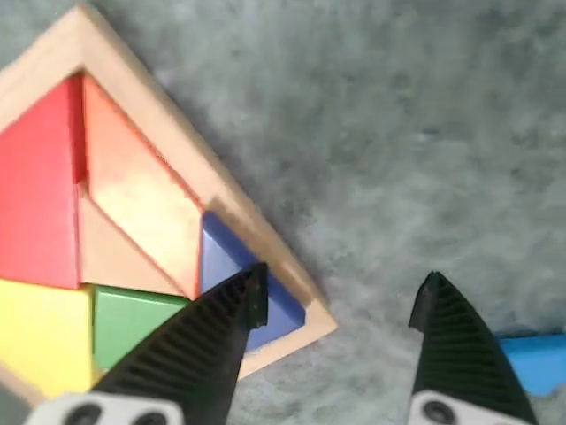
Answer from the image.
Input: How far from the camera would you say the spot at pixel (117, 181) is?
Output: Depth: 11.4 centimetres.
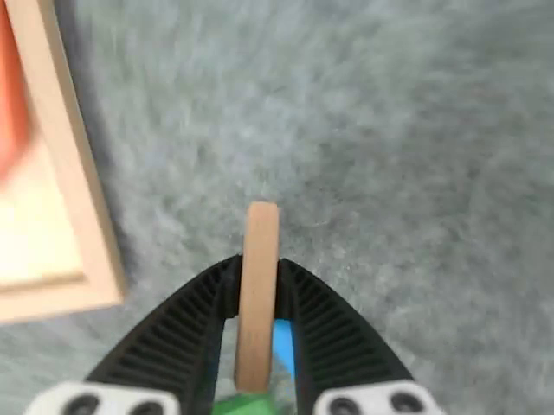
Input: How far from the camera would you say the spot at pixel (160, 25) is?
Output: Depth: 12.6 centimetres.
